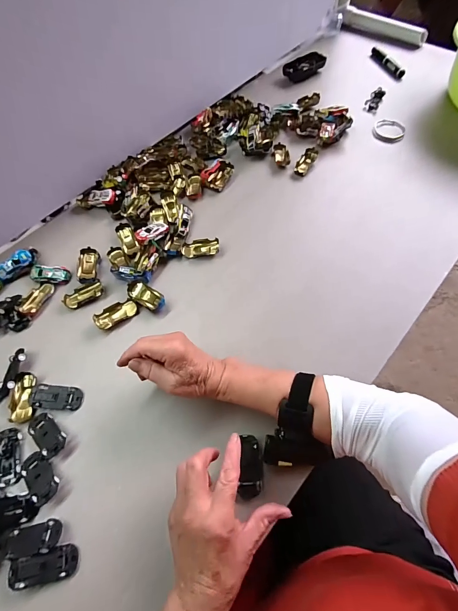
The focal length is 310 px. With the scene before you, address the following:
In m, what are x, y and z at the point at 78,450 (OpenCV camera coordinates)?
(-0.191, 0.184, 0.394)

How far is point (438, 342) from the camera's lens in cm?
116.2

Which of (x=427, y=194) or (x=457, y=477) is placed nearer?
(x=457, y=477)

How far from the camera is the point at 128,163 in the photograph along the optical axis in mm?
606

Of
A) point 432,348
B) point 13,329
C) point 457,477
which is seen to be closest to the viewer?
point 457,477

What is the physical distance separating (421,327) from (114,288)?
1141mm

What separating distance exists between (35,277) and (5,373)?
0.16 m

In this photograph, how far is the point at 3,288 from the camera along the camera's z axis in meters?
0.50

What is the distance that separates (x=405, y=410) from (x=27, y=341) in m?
0.50

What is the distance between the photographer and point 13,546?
0.33 m

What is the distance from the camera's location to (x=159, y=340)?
1.160 feet

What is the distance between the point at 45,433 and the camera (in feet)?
1.28

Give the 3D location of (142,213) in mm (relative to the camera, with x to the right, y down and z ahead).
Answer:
(-153, -163, 552)

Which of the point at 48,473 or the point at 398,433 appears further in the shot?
the point at 48,473

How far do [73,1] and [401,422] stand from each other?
3.098ft

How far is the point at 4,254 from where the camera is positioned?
549 millimetres

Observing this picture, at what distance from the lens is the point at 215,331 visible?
483mm

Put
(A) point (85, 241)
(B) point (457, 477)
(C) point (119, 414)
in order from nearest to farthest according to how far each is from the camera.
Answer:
(B) point (457, 477) → (C) point (119, 414) → (A) point (85, 241)

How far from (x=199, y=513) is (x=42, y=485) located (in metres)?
0.20

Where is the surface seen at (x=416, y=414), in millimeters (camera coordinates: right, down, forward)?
(179, 104, 296)

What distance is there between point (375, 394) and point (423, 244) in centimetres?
28.7

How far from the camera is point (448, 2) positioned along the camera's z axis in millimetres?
982

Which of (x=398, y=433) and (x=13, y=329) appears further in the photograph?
(x=13, y=329)
